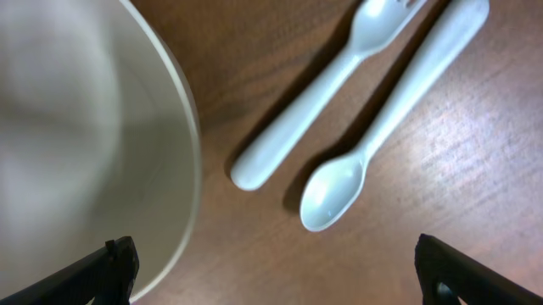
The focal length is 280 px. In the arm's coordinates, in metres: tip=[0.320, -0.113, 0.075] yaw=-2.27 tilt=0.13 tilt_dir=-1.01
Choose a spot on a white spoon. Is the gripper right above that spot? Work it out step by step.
White spoon: pixel (333, 190)
Spot straight below the gripper: (264, 171)
Gap right in the picture ≈ 0.043 m
Gap up in the picture ≈ -0.014 m
Picture right, in the arm's axes = (cos(yaw), sin(yaw)) = (cos(-2.27), sin(-2.27)) = (-0.644, -0.765)
Picture up, in the arm's axes = (-sin(yaw), cos(yaw)) = (0.765, -0.644)
Move = gap right · picture right + gap up · picture up = 0.043 · (-0.644, -0.765) + (-0.014) · (0.765, -0.644) = (-0.038, -0.024) m
New position = tip + move = (0.320, -0.113) + (-0.038, -0.024) = (0.282, -0.137) m
Length of the move = √((-0.038)² + (-0.024)²) = 0.045 m
Lined up (within 0.02 m)? 0.045 ≥ 0.02, so no
